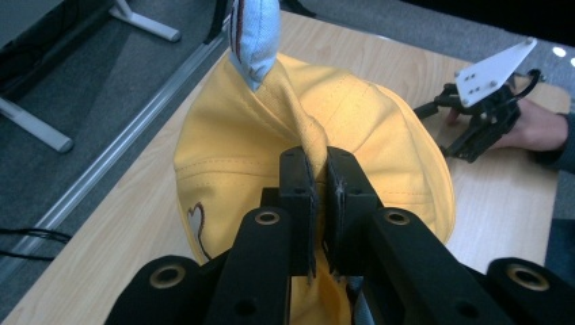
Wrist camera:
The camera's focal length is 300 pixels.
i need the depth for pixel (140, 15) 162 cm from the camera.
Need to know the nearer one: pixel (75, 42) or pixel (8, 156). Pixel (8, 156) sits closer.
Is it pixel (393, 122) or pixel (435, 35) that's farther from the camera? I think pixel (435, 35).
